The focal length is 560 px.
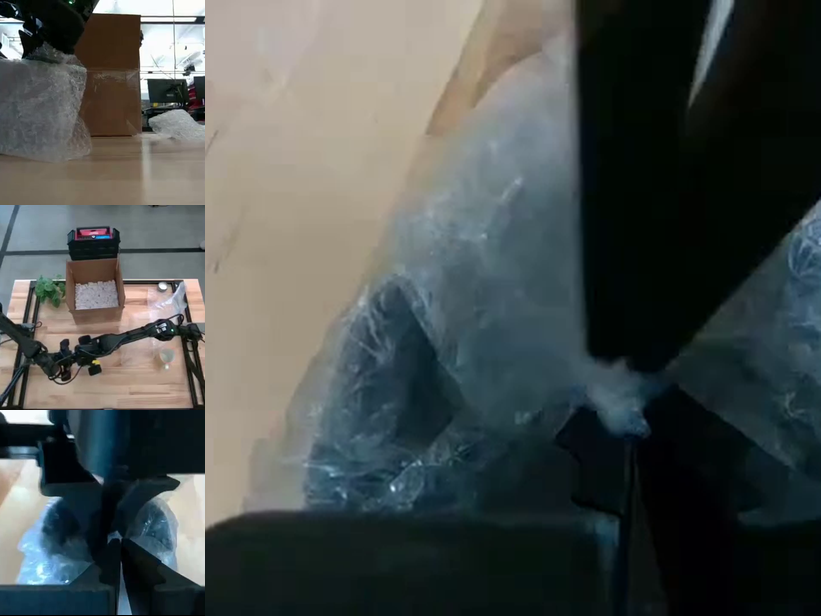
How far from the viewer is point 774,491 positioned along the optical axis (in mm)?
58

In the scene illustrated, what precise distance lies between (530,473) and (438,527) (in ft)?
0.107

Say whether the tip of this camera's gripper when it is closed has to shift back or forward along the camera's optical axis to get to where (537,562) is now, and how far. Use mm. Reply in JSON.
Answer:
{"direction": "back", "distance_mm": 71}

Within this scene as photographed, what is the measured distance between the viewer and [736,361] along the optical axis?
9.7cm

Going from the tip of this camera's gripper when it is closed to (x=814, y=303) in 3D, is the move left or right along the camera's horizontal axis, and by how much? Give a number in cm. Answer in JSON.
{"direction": "right", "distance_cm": 2.5}

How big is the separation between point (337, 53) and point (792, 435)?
134 millimetres

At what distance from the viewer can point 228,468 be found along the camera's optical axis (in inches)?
5.36

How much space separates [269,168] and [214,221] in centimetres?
1.7

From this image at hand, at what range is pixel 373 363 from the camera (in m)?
0.109

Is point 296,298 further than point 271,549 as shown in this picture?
Yes

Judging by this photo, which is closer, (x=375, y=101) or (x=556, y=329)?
(x=556, y=329)

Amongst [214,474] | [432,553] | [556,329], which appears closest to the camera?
[432,553]

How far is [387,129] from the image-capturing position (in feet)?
0.461

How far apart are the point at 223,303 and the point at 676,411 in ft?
0.356

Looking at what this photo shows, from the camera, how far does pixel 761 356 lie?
3.73 inches

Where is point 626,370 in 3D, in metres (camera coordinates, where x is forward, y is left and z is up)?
(0.094, -0.020, -0.011)

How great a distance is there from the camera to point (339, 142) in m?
0.140

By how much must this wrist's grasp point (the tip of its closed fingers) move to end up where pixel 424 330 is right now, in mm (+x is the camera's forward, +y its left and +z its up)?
(1, 43, 15)

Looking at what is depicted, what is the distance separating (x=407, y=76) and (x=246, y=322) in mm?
70

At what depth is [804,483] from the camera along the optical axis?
0.060 m

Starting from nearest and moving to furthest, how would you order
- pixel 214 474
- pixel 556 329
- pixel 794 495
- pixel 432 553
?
pixel 432 553 → pixel 794 495 → pixel 556 329 → pixel 214 474

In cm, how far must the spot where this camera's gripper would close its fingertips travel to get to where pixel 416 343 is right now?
4.7

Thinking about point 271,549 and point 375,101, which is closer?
point 271,549

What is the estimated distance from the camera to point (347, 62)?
5.58 inches

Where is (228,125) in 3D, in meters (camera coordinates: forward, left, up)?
(0.142, 0.067, 0.043)

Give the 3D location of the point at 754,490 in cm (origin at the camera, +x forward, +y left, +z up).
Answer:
(5.9, -2.7, -2.1)

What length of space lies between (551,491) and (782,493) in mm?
26
